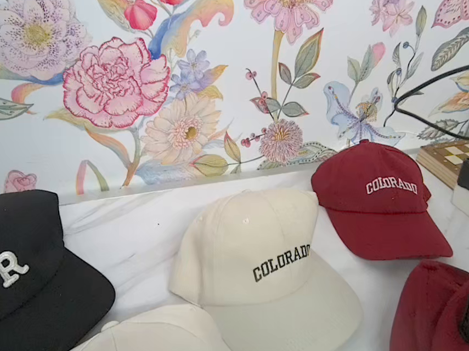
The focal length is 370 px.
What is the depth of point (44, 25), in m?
0.491
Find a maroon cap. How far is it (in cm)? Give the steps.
Pixel: (368, 185)
Edges: (353, 146), (398, 258)
Apparent size = sqrt((398 - 353)^2 + (258 - 146)^2) = 121 px
Physical size ≈ 17.9 cm
Depth = focal length * physical size / apparent size = 370 * 17.9 / 121 = 54.7 cm
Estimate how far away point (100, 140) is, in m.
0.591
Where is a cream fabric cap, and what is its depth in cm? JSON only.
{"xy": [283, 309], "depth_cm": 41.7}
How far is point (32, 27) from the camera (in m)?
0.487
